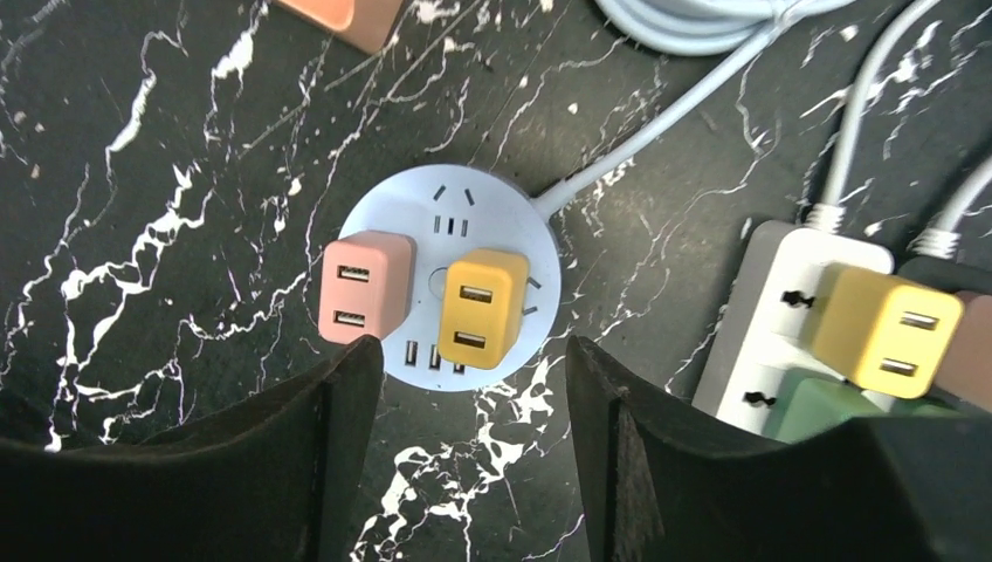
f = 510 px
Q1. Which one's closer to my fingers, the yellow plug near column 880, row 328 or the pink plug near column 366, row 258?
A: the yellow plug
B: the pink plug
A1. B: the pink plug

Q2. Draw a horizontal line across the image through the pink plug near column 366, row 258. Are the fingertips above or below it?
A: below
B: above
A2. A: below

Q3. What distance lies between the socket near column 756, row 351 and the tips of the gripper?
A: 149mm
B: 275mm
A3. A: 149mm

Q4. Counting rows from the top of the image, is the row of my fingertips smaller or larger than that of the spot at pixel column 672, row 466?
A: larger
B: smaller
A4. B: smaller

